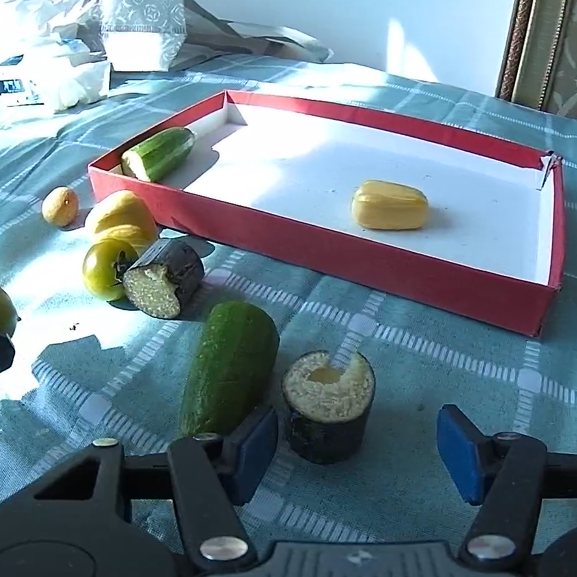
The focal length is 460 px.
**Question:** If a tool must reach the yellow fruit near (x=59, y=208) from the side facing the yellow chunk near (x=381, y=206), is that right or left, from the camera's view?
**Answer:** right

**Question:** Starting above the yellow fruit near (x=59, y=208), does the gripper need to move left in the image to reach the yellow chunk?
**Answer:** no

